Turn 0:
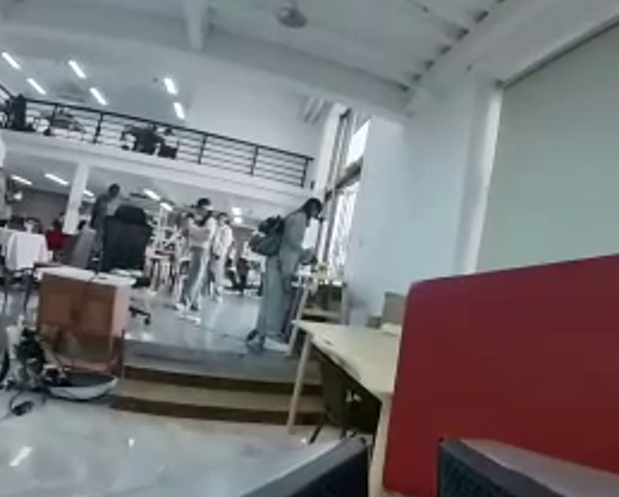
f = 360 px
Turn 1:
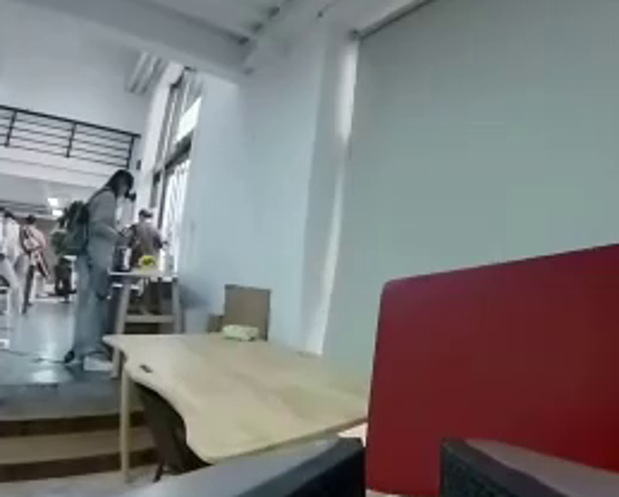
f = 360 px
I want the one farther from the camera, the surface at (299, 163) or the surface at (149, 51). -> The surface at (149, 51).
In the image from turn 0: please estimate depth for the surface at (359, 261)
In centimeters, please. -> Approx. 390 cm.
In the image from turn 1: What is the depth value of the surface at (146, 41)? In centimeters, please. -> Approx. 239 cm.
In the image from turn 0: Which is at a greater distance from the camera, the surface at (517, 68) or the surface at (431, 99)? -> The surface at (431, 99).
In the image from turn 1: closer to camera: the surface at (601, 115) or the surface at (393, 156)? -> The surface at (601, 115).
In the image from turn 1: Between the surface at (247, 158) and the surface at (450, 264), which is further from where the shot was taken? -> The surface at (247, 158).
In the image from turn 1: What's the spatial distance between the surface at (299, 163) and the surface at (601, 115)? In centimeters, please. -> Approx. 147 cm.
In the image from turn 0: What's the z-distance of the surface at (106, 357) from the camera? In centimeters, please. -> Approx. 252 cm.
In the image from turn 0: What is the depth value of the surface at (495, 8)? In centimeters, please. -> Approx. 185 cm.
